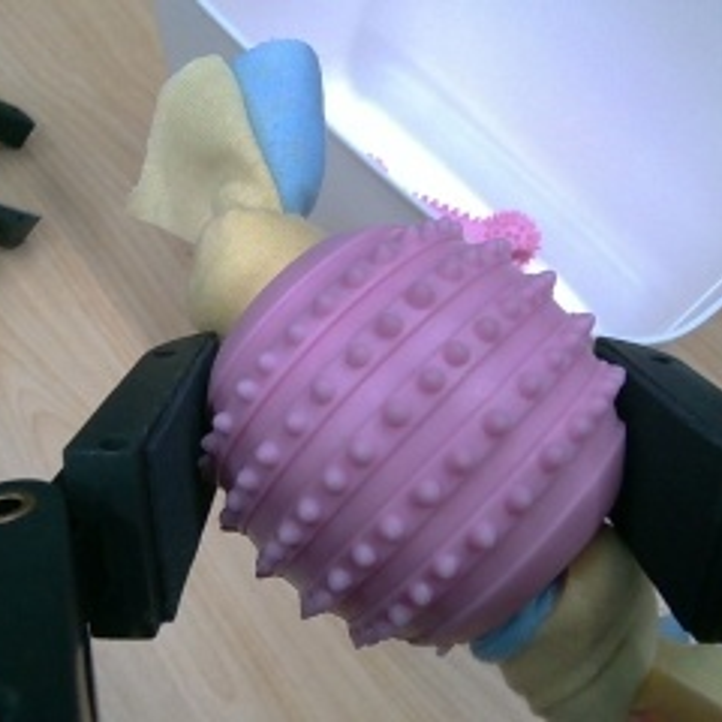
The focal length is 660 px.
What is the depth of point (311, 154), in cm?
11.4
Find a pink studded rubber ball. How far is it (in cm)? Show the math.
Location: (416, 437)
Endpoints: (269, 287), (556, 574)
Size in pixels = √((556 - 269)² + (574 - 287)²) = 406 px
Actual size ≈ 5.0 cm
Depth = focal length × actual size / size in pixels = 660 × 5.0 / 406 = 8.1 cm
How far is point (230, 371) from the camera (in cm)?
8.5
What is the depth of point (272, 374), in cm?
8.1
